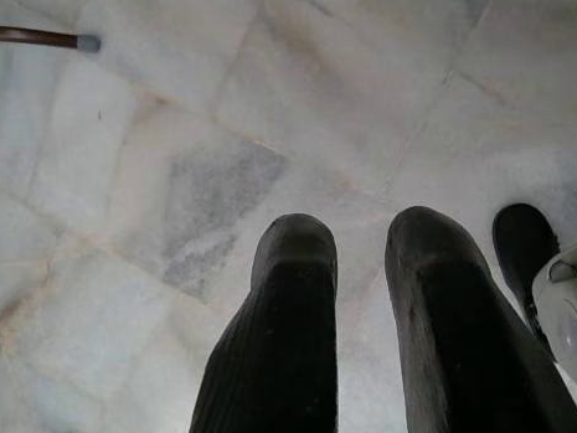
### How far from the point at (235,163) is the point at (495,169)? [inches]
14.1 in

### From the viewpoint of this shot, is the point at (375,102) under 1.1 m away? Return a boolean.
true

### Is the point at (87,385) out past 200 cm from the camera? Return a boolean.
false

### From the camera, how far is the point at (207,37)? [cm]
74.5 cm

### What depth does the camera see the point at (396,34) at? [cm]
65.3 cm

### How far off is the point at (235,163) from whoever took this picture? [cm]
73.9 cm

